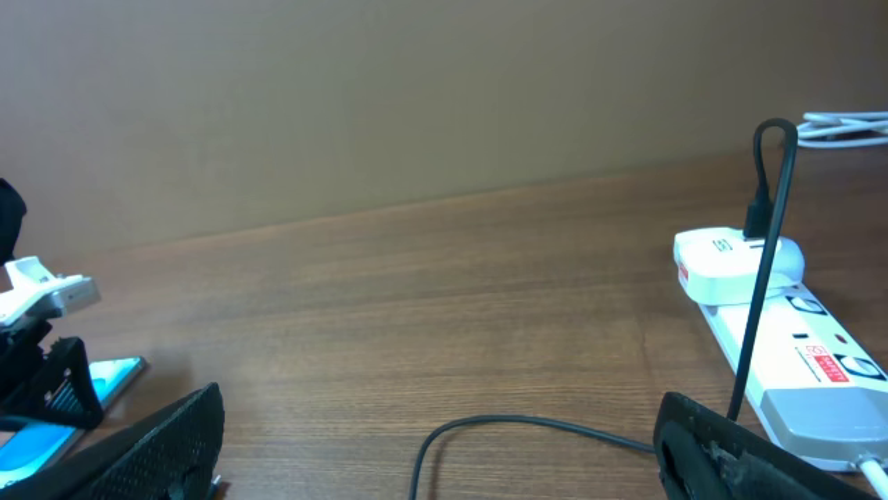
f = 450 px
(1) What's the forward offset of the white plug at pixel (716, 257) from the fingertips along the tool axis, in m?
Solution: I'd say 0.196 metres.
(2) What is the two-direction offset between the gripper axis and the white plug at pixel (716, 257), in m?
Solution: Move 0.182 metres right and 0.057 metres down.
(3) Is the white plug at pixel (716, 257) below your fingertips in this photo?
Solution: No.
